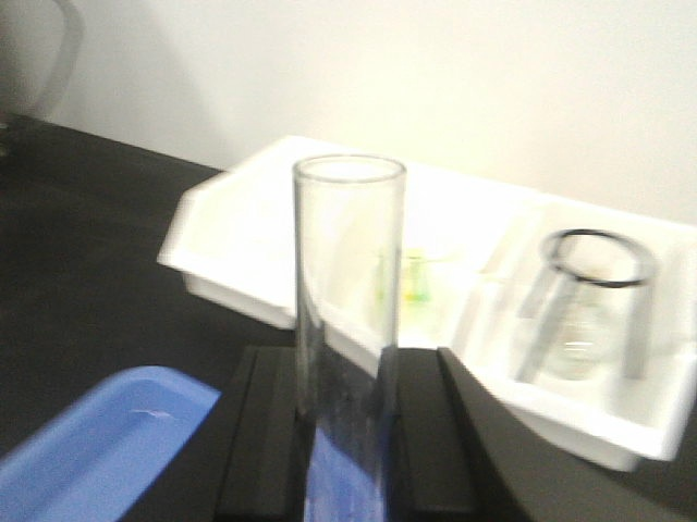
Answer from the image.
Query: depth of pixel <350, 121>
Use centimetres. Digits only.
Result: 70.4
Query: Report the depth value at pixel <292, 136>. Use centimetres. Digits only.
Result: 69.0
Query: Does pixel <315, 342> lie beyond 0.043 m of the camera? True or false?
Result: True.
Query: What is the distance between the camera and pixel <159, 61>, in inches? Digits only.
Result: 32.1
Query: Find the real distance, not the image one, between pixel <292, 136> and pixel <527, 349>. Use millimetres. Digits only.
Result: 385
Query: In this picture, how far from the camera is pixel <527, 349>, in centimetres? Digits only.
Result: 49.7
